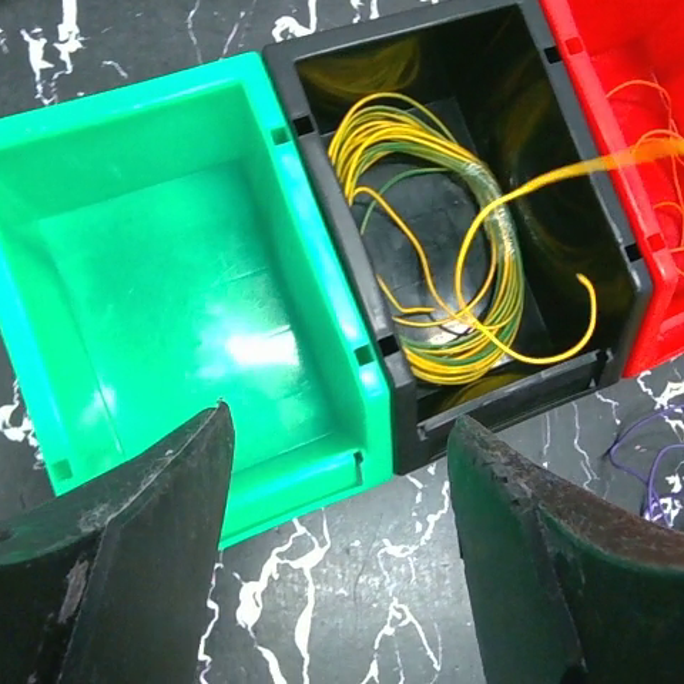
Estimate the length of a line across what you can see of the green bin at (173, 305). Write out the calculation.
Real span ≈ 18.1 cm
Edges: (100, 94), (254, 534)
Apparent span = √((254 − 100)² + (534 − 94)²) = 466 px
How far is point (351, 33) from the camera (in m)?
0.24
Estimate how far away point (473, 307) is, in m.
0.32
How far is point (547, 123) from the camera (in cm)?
26.5
